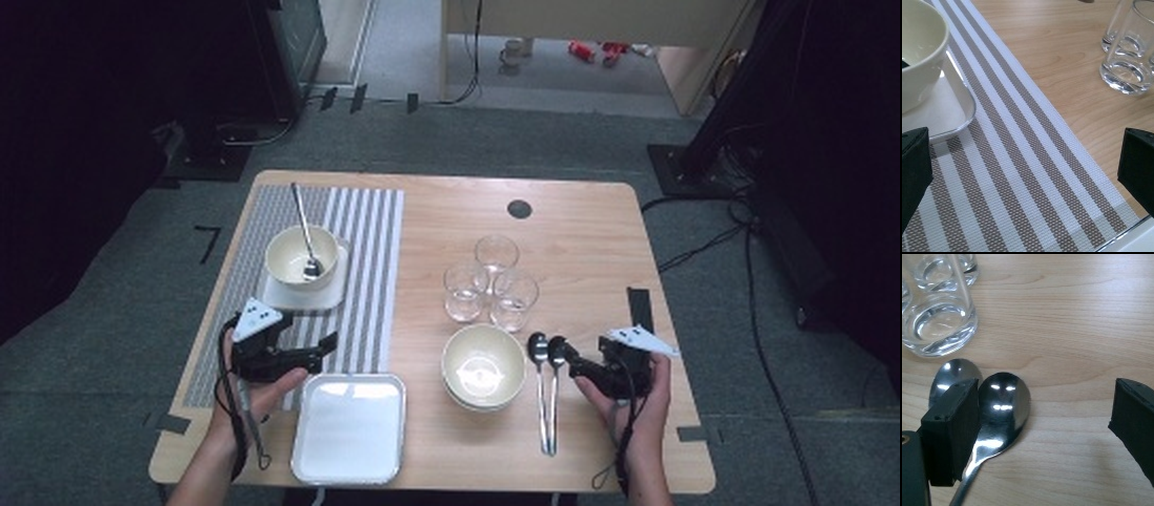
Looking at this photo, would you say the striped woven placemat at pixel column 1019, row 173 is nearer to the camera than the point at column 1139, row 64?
yep
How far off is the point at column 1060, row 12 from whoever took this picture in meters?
0.397 m
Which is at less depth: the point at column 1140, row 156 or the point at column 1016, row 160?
the point at column 1140, row 156
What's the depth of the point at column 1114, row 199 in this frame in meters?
0.193 m
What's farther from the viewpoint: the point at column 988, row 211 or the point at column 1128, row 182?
the point at column 988, row 211
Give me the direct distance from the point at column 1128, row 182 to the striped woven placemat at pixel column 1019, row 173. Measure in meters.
0.105 m
